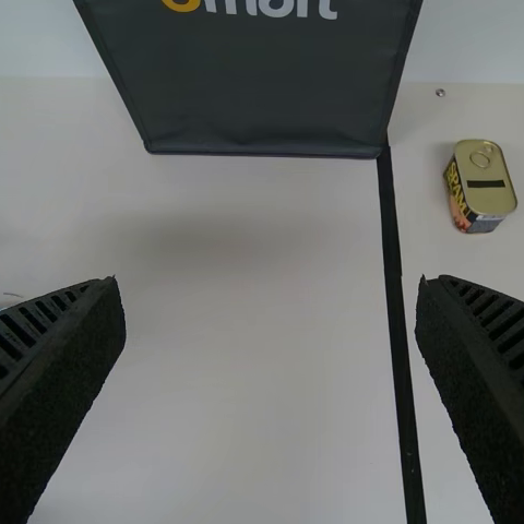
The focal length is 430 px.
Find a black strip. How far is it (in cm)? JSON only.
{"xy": [385, 186], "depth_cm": 51.5}
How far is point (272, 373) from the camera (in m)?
0.421
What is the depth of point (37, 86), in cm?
57.0
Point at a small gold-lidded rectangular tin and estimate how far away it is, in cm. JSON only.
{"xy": [478, 182], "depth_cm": 46.5}
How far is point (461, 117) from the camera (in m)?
0.563
